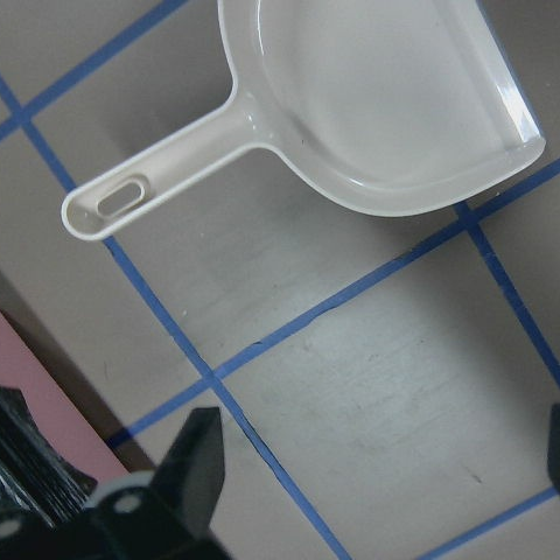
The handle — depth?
Close to 32.8 cm.
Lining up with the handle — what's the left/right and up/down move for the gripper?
Approximately 14.5 cm left and 5.5 cm up.
